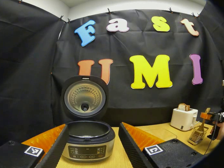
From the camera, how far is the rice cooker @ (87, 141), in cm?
25.6 cm
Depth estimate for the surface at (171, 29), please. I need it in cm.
72.7 cm
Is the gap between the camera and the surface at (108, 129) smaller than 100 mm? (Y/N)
N
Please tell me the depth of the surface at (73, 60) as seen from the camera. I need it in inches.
35.7 in
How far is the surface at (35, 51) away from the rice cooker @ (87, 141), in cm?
94.1 cm
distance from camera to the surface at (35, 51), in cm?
70.0 cm
